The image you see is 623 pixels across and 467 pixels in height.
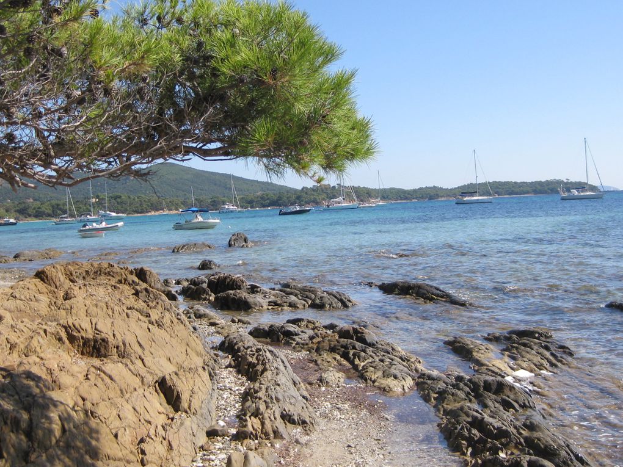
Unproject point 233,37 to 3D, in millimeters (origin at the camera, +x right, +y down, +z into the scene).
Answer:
(-712, -1779, 4871)

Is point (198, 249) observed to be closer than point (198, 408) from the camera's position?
No

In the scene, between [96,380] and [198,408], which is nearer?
[96,380]

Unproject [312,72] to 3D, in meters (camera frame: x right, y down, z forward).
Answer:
(0.01, -1.46, 4.87)

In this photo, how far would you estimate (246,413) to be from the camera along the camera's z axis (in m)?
5.65

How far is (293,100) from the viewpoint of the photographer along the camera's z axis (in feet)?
16.2

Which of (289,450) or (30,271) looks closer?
(289,450)

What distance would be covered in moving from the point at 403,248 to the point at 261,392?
2510 centimetres

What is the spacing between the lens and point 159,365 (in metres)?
5.23

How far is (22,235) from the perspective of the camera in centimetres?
6372

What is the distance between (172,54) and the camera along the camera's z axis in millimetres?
4969

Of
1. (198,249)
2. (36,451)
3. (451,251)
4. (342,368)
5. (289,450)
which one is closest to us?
(36,451)

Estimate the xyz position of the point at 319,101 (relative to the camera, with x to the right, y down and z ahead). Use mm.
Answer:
(71, -1238, 5012)

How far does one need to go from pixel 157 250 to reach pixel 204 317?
2519 cm

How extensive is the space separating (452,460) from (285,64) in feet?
13.8

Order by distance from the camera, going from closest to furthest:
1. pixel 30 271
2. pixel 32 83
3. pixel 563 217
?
pixel 32 83, pixel 30 271, pixel 563 217

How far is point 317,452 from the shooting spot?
17.3ft

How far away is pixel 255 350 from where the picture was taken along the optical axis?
299 inches

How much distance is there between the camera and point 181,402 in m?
5.04

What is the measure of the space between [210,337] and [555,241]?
83.8 feet

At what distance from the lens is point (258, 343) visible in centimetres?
811

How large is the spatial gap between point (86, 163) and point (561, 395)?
6883 mm

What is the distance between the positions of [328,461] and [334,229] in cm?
4812
